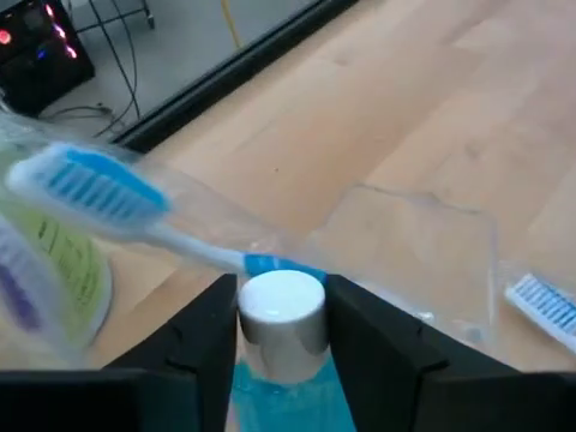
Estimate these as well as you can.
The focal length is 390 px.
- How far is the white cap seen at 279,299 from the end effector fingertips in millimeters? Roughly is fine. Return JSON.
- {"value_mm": 12}
